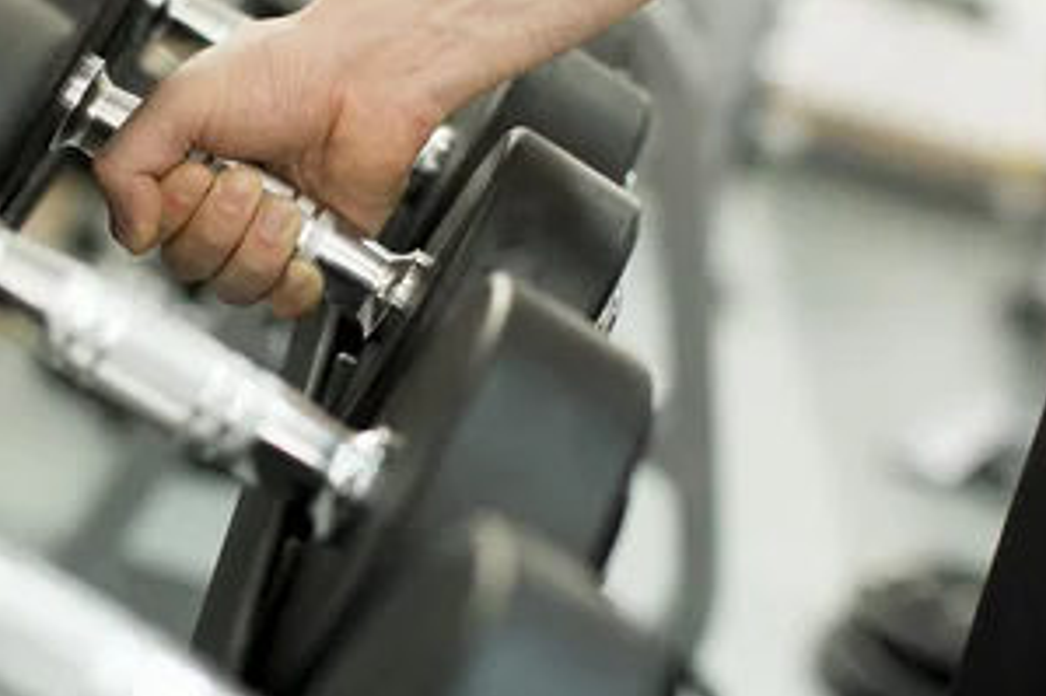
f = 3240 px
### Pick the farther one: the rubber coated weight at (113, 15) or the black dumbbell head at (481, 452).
rubber coated weight

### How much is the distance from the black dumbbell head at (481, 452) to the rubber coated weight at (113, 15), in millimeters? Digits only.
300

